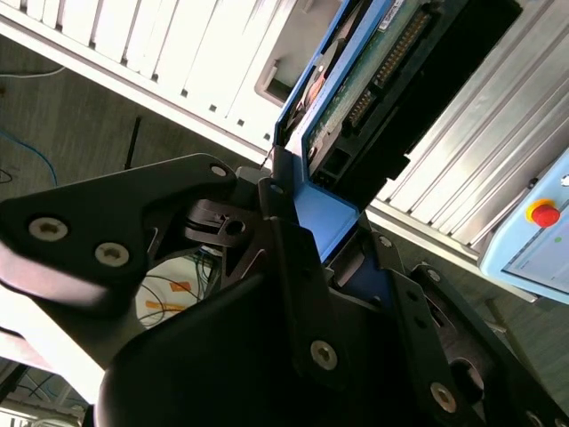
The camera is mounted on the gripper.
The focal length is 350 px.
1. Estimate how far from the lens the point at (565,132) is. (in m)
0.452
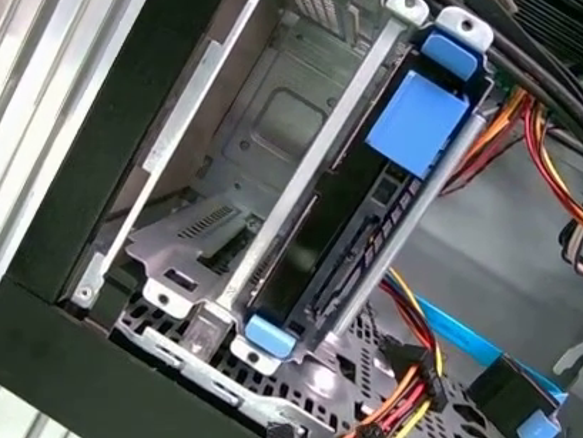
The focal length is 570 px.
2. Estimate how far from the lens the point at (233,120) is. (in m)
0.333
